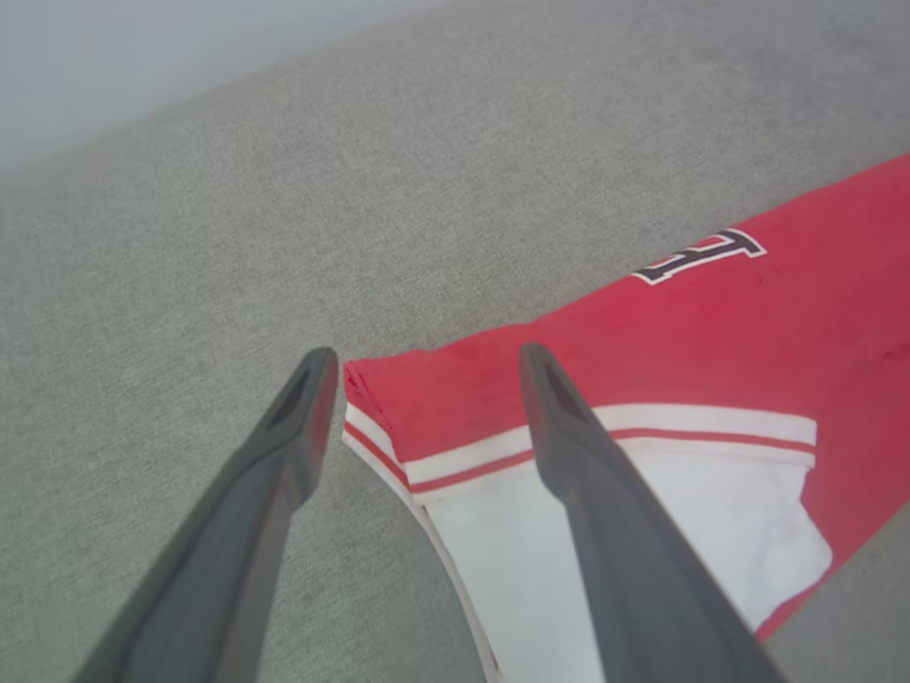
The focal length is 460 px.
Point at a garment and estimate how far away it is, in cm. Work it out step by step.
Pixel: (799, 357)
Edge pixels: (687, 249), (815, 582)
Size in the image = sqrt((815 - 687)**2 + (582 - 249)**2) = 357 px
Actual size ~ 16.0 cm
Distance = focal length * actual size / size in the image = 460 * 16.0 / 357 = 20.6 cm
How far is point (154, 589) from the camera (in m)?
0.06
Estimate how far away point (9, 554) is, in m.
0.19
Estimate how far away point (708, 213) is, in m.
0.26
